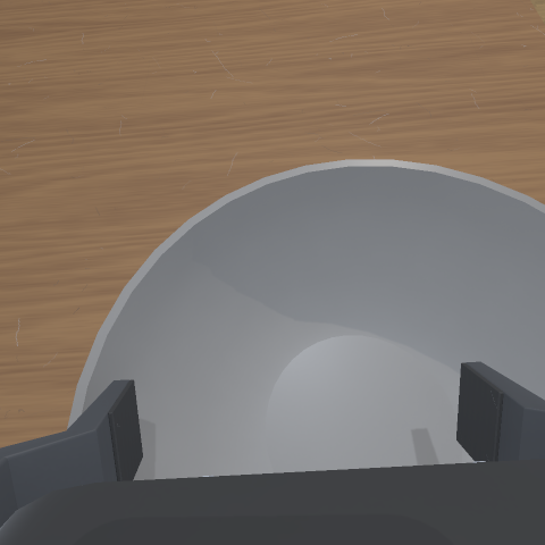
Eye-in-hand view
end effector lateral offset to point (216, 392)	left: 2.5cm
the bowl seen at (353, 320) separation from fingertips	6.0cm
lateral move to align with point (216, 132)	left: 3.1cm
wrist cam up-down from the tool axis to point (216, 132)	up: 9.1cm
